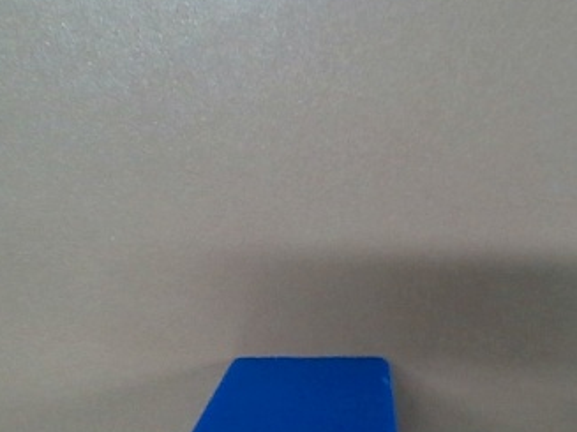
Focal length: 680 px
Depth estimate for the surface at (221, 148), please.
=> 18.8 cm
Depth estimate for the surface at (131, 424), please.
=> 20.0 cm
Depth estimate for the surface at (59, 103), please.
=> 19.2 cm
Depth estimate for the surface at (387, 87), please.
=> 18.3 cm
